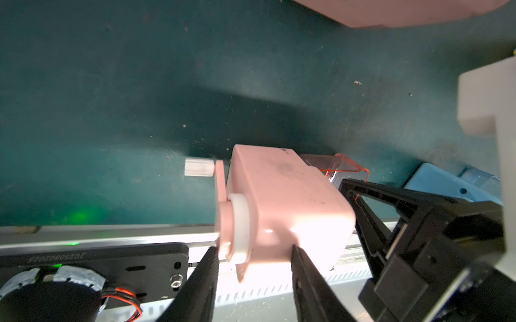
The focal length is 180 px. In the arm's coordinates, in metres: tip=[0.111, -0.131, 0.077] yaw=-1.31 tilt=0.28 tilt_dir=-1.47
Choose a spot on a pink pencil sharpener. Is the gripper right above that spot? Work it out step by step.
Pink pencil sharpener: pixel (285, 205)
Going straight down, the gripper lands at: (256, 259)
Gap right in the picture ≈ 0.016 m
Gap up in the picture ≈ 0.027 m
Picture right, in the arm's axes = (cos(yaw), sin(yaw)) = (cos(-1.31), sin(-1.31)) = (0.258, -0.966)
Picture up, in the arm's axes = (-sin(yaw), cos(yaw)) = (0.966, 0.258)
Move = gap right * picture right + gap up * picture up = 0.016 * (0.258, -0.966) + 0.027 * (0.966, 0.258) = (0.030, -0.008) m
New position = tip + move = (0.111, -0.131) + (0.030, -0.008) = (0.141, -0.139) m
Length of the move = sqrt(0.030^2 + (-0.008)^2) = 0.031 m
Lined up (within 0.02 m)? 0.031 >= 0.02, so no
